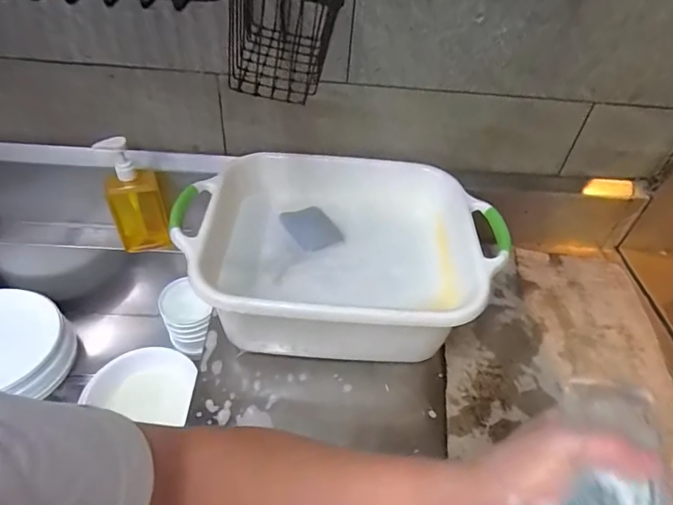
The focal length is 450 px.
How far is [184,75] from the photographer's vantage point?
70.8cm

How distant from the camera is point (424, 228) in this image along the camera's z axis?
725mm

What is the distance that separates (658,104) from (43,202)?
42.91 inches

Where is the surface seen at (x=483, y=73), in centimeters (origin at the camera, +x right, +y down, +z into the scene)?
(22.7, -27.7, 69.7)

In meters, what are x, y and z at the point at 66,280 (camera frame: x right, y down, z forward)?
(-0.560, 0.059, 0.936)

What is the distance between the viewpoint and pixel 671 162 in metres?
0.78

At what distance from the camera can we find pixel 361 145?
0.82 m

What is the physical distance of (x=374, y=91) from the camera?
71.4cm

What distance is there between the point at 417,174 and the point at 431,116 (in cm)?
9.7

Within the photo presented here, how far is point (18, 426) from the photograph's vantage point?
23.3 cm

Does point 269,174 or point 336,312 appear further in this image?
point 269,174

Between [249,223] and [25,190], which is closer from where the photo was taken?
[249,223]

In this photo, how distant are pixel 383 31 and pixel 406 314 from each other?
0.40m

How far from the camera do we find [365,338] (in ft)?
2.18

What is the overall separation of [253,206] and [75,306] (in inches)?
19.32

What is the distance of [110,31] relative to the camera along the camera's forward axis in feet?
2.12

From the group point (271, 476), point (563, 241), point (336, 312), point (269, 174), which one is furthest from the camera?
point (563, 241)

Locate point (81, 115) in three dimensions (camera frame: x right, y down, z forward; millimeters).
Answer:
(-440, -237, 778)

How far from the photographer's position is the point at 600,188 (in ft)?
2.74

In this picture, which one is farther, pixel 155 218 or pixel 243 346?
pixel 155 218

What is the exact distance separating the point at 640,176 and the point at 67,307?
45.30 inches

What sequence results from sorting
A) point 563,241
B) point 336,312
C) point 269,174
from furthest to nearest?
point 563,241 > point 269,174 > point 336,312

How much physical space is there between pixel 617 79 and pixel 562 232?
0.965ft
